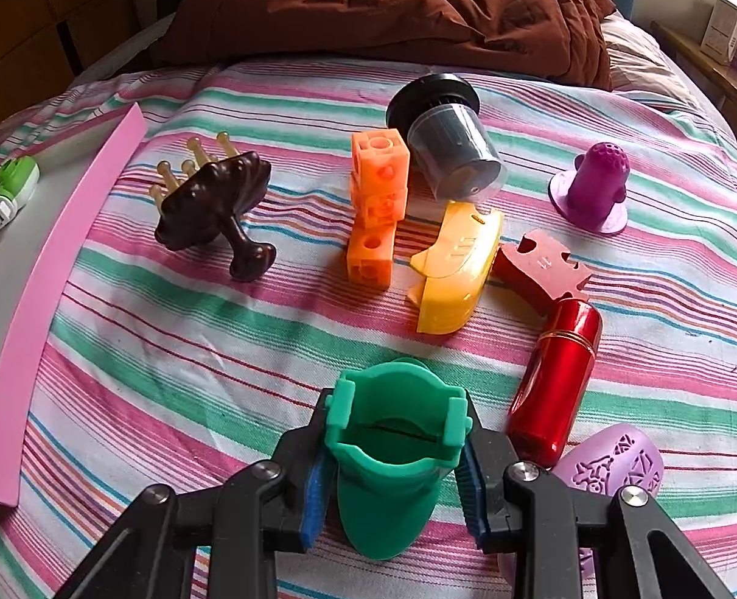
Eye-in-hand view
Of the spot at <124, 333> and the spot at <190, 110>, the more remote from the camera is the spot at <190, 110>.
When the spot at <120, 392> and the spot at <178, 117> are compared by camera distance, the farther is the spot at <178, 117>.
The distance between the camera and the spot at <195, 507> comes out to 6.9 cm.
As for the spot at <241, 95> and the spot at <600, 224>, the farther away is the spot at <241, 95>.
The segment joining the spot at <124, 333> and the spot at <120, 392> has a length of 3.0 cm.
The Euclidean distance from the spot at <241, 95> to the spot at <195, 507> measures 30.8 cm.
